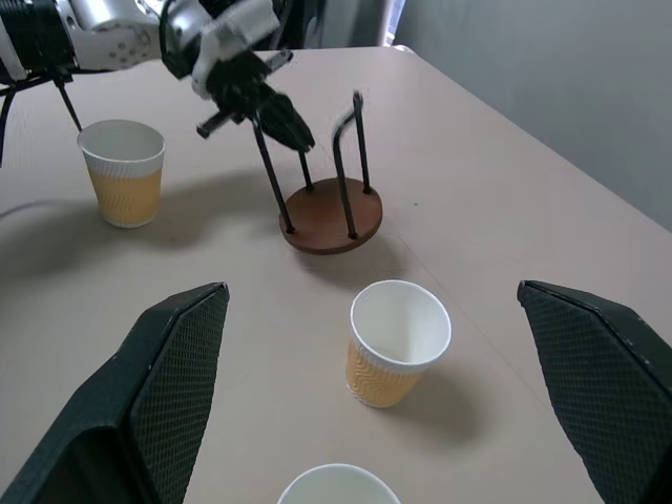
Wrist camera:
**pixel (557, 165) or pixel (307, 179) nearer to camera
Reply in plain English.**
It's pixel (307, 179).

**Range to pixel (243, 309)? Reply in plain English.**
37.3 centimeters, roughly.

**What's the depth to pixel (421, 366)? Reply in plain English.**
Estimated at 28.1 centimeters.

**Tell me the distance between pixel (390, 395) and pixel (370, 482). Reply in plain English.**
Around 9.6 centimeters.

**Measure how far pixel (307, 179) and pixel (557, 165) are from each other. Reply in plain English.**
Somewhere around 43.9 centimeters.

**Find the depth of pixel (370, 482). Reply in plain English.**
Close to 22.1 centimeters.

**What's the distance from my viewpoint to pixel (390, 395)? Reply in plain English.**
That's 31.3 centimeters.

